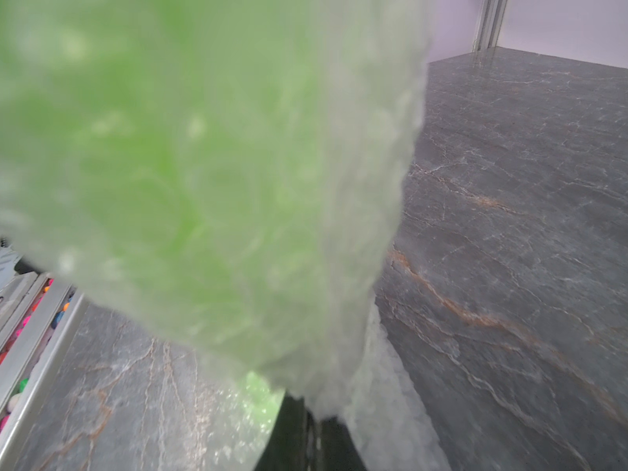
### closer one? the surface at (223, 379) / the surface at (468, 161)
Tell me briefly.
The surface at (223, 379) is in front.

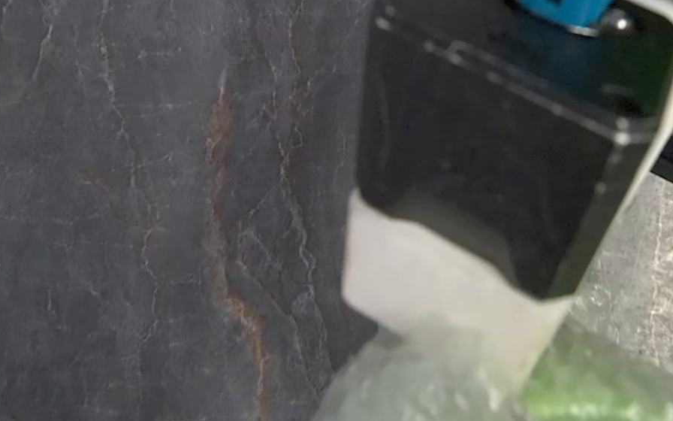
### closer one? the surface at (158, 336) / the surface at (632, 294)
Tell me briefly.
The surface at (632, 294) is in front.

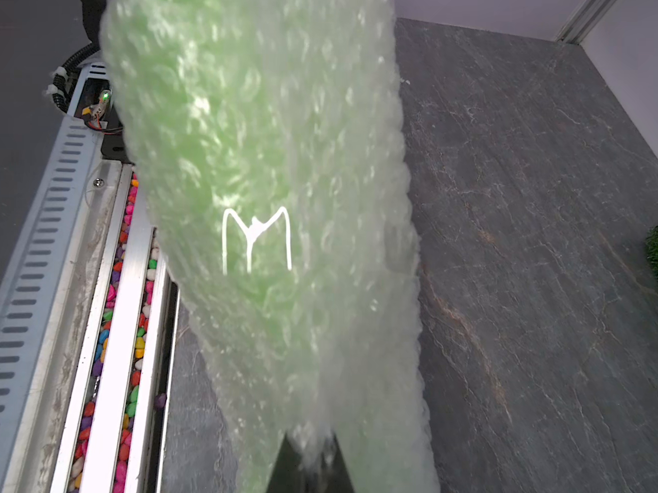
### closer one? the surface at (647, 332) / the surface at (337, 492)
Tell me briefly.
The surface at (337, 492) is in front.

